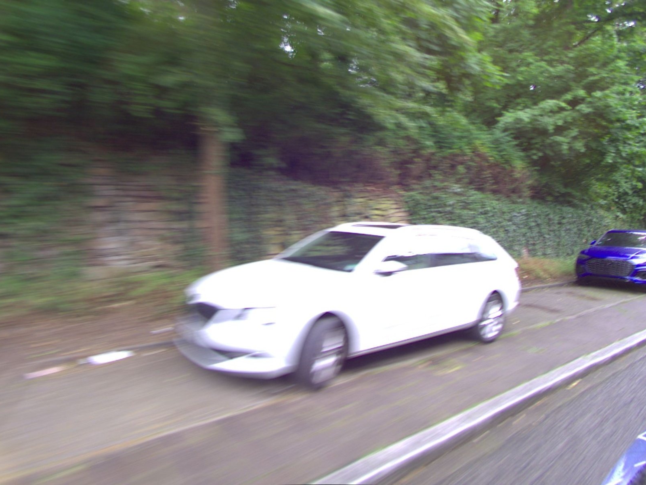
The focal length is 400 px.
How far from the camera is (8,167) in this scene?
4901mm

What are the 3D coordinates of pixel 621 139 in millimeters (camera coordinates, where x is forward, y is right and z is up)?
(12733, 9619, 3196)

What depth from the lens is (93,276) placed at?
5.58 m

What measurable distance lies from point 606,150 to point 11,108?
16446mm

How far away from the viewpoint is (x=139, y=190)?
5.97 metres

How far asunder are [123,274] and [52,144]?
183 centimetres

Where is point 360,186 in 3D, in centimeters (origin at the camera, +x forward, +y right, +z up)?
(866, 82, 117)

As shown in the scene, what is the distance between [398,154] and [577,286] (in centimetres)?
610

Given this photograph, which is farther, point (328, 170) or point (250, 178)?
point (328, 170)

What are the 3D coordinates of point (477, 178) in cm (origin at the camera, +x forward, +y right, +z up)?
(1111, 430, 172)

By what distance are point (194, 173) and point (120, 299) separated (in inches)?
84.9

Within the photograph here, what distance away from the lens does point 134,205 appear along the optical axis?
233 inches

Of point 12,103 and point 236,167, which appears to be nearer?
point 12,103

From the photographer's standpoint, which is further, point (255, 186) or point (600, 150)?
point (600, 150)

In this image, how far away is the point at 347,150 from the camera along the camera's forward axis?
8697mm

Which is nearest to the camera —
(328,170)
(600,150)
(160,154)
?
(160,154)

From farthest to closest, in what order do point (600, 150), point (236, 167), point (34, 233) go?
point (600, 150) > point (236, 167) > point (34, 233)

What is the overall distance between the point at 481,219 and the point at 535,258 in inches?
119

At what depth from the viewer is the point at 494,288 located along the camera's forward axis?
18.4ft

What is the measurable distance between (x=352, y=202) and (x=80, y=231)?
16.1 feet

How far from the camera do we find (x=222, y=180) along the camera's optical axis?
22.1 ft

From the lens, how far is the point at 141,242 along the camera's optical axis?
6.02m

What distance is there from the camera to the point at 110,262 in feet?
18.6
